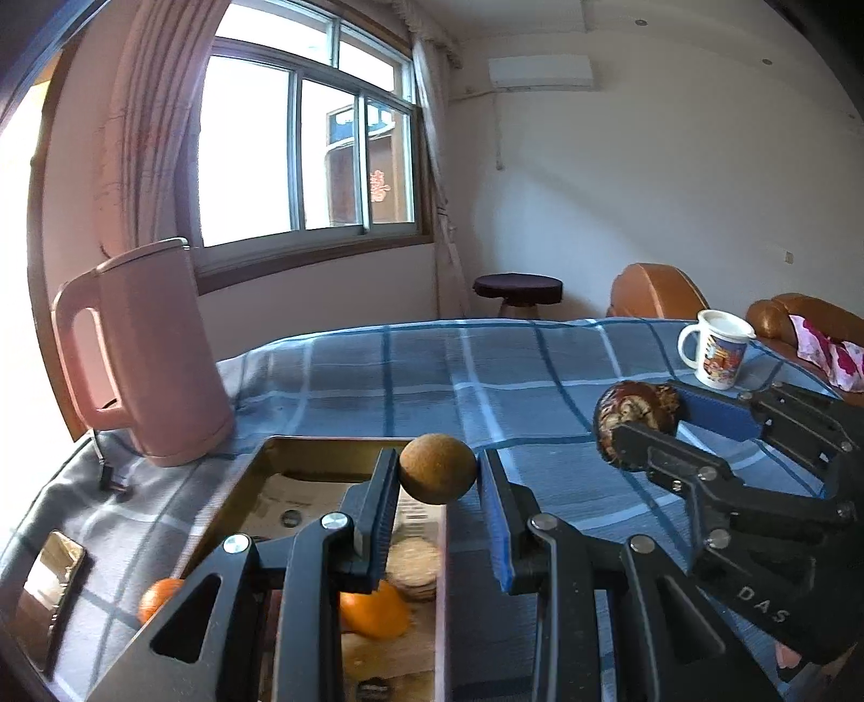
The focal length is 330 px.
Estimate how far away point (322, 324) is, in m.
1.488
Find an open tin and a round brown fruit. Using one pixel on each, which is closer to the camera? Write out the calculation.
Open tin: at (323, 451), depth ~ 24.7 cm
Round brown fruit: at (438, 468), depth ~ 10.5 cm
Compare the depths: 10.5 < 24.7
Closer to the camera: round brown fruit
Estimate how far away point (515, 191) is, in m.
2.250
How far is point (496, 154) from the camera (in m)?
2.170
